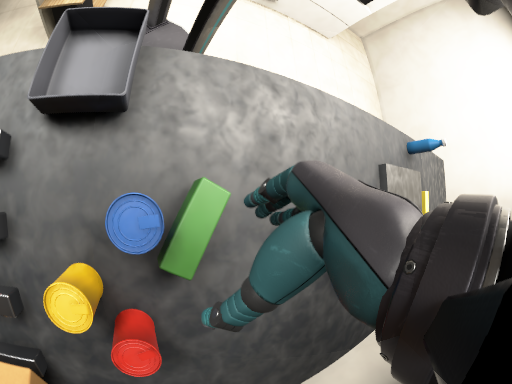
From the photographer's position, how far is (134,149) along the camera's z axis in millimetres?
280

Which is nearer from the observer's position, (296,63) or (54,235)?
(54,235)

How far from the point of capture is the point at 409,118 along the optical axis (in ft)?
7.082

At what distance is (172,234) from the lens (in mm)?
266

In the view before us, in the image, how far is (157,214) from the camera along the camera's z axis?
0.708ft

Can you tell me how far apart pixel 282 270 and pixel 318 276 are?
0.053ft

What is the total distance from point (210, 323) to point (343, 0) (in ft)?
8.290

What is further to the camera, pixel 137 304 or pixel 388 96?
pixel 388 96

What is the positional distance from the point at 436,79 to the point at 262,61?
2.249 meters

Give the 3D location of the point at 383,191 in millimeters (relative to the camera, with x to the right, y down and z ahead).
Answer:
(51, 0, 74)

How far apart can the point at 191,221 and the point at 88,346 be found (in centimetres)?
29.8

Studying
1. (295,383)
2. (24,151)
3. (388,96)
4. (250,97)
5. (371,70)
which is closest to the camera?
(24,151)

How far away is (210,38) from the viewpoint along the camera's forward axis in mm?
812

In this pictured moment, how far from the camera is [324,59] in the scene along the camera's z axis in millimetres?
1945

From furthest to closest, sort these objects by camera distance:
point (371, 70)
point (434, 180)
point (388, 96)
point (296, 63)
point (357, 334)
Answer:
point (371, 70), point (388, 96), point (296, 63), point (434, 180), point (357, 334)

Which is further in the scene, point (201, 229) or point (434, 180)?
point (434, 180)

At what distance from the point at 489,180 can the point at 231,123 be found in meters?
2.735

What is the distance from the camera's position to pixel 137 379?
0.236 m

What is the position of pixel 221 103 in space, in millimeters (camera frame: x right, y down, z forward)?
(-62, -159, 355)

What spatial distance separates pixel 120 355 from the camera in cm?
17.2

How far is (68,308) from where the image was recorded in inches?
5.88

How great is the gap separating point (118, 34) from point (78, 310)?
432 millimetres

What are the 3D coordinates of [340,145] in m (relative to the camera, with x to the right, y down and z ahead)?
(0.221, -0.122, 0.517)
